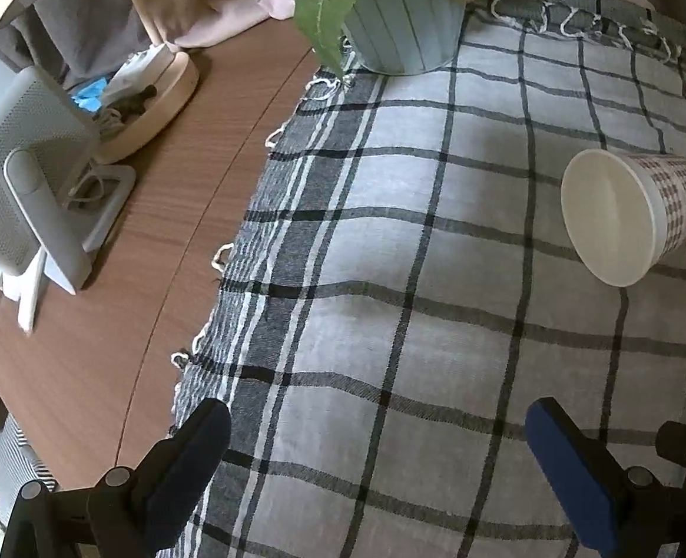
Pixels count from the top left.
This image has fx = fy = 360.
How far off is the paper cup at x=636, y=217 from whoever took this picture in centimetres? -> around 12.5 centimeters
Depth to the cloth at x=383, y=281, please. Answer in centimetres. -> around 20.3 centimeters
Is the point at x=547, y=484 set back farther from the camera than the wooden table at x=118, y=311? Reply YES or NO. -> NO
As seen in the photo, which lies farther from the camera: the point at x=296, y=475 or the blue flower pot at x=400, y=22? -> the blue flower pot at x=400, y=22
